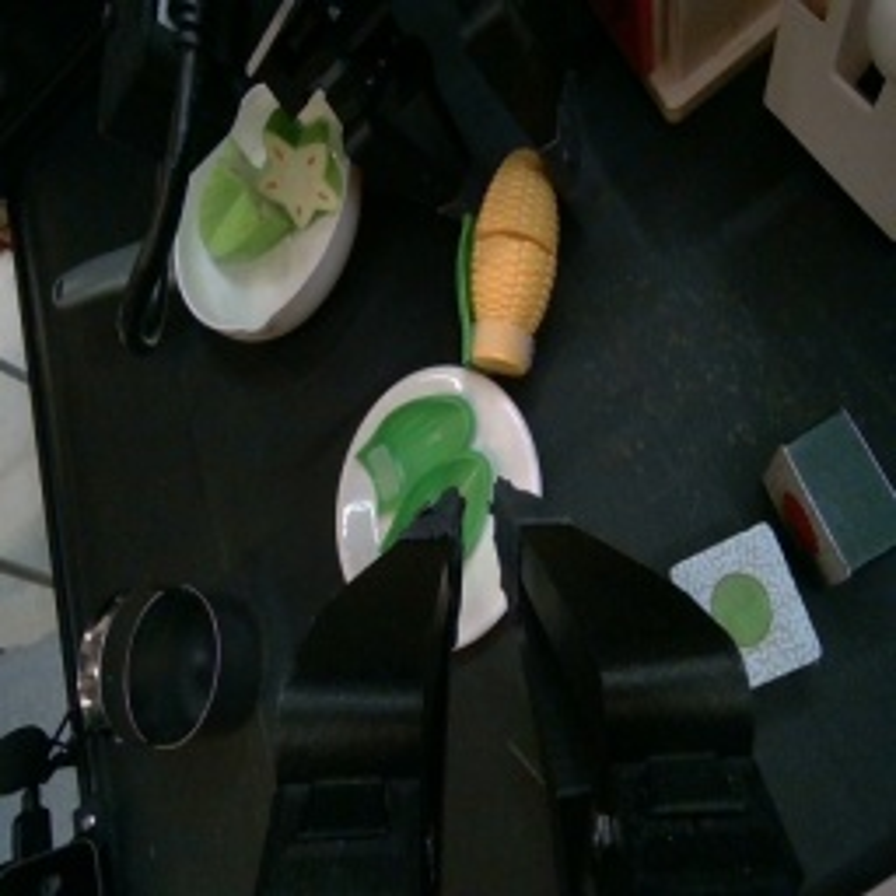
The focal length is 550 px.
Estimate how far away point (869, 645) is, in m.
0.179
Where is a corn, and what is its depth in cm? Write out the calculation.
Pixel: (519, 229)
Opposite edges: (474, 262), (554, 262)
Span in pixels = 554 − 474 = 80 px
Actual span ≈ 3.4 cm
Distance = focal length × actual span / span in pixels = 550 × 3.4 / 80 = 23.4 cm
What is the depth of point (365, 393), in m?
0.272
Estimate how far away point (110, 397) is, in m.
0.338
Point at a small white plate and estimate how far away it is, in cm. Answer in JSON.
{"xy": [502, 435], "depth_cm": 23.3}
